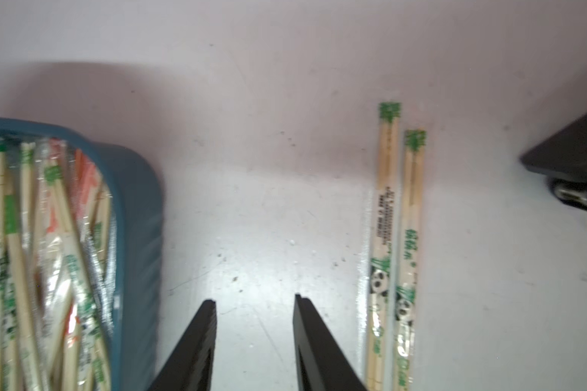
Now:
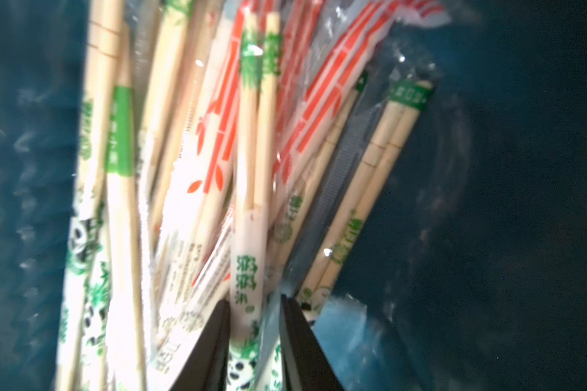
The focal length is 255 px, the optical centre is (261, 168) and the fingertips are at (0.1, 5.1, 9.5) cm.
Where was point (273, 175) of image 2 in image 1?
[74, 218]
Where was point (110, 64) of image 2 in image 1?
[1, 187]
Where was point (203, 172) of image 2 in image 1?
[49, 223]
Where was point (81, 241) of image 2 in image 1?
out of view
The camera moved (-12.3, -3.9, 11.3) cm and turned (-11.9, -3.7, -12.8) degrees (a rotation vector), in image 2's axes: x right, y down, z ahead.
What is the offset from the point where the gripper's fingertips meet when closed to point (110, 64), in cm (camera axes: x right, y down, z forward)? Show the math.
Same point in image 1: (1, 187)
Lens distortion: small
Without the rotation = (1, 187) rotated by (11.9, 3.7, 12.8) degrees = (34, 80)
Parallax in x = 34 − 110 = -76 px
Pixels from centre = 34 − 261 = -227 px
Depth = (focal length × move right − pixels from centre × move ahead) / parallax = (255 × (-12.3) − (-227) × 11.3) / (-76) = (-3136.5 − (-2565.1)) / (-76) = -571.4 / (-76) = 7.5 cm
Right of the camera ≈ -4.4 cm
Down from the camera ≈ -2.8 cm
From the fingertips = (right, down, depth) − fingertips = (-4.4, -2.8, 7.5) − (0.1, 5.1, 9.5) = (-4.5, -7.9, -2.0) cm
Between the fingers? no
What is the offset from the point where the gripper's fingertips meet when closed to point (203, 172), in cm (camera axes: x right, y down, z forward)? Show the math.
Same point in image 1: (49, 223)
Lens distortion: small
Without the rotation = (49, 223) rotated by (11.9, 3.7, 12.8) degrees = (75, 125)
Parallax in x = 75 − 203 = -128 px
Pixels from centre = 75 − 261 = -186 px
Depth = (focal length × move right − pixels from centre × move ahead) / parallax = (255 × (-12.3) − (-186) × 11.3) / (-128) = (-3136.5 − (-2101.8)) / (-128) = -1034.7 / (-128) = 8.1 cm
Right of the camera = (x − centre x) × depth / focal length = (203 − 261) × 8.1 / 255 = -1.8 cm
Down from the camera = (y − centre y) × depth / focal length = (172 − 168) × 8.1 / 255 = 0.1 cm
From the fingertips = (right, down, depth) − fingertips = (-1.8, 0.1, 8.1) − (0.1, 5.1, 9.5) = (-1.9, -5.0, -1.4) cm
Between the fingers? no
